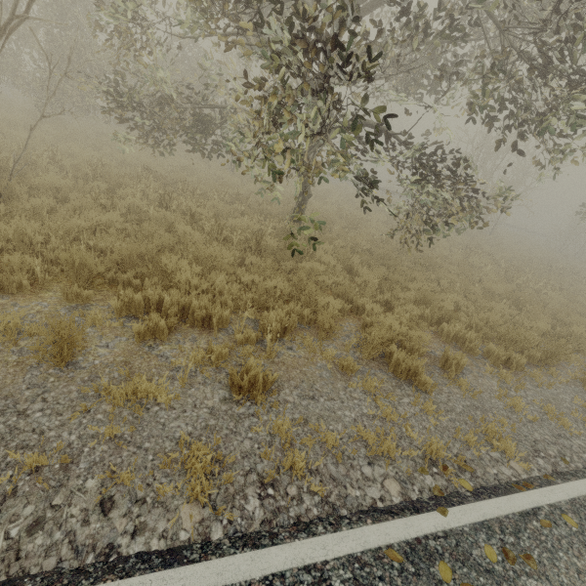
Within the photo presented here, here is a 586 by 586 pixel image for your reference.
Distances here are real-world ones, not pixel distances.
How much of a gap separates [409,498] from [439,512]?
0.29 metres

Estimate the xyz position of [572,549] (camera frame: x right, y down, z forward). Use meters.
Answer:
(2.74, 2.50, 3.00)

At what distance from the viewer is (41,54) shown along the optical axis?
43.4 feet

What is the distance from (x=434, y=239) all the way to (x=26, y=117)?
1994cm

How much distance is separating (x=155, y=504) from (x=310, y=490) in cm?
136

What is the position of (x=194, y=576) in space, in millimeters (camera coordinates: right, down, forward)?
(-658, 1908, 2127)

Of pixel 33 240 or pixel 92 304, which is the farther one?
pixel 33 240

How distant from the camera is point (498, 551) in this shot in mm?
2799

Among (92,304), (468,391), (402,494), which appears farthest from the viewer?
(468,391)

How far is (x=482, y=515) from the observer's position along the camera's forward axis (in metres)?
3.10

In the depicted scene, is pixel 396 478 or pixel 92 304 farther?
pixel 92 304

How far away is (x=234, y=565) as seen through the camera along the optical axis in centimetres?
224

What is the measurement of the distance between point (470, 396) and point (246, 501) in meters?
4.10

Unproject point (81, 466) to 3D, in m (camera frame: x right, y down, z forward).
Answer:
(-1.78, 1.46, 2.68)

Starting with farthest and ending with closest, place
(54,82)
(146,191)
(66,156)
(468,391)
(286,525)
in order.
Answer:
(54,82)
(66,156)
(146,191)
(468,391)
(286,525)

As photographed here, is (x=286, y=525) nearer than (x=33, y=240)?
Yes

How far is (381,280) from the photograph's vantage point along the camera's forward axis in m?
8.39

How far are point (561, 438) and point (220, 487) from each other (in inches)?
208

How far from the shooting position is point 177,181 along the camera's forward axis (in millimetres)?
11656

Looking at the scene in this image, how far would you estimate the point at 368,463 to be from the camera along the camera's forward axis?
3.45 meters

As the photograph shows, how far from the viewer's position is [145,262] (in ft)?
20.3

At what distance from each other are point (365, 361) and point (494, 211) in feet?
19.7

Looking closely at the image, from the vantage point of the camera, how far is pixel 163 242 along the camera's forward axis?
6706 millimetres
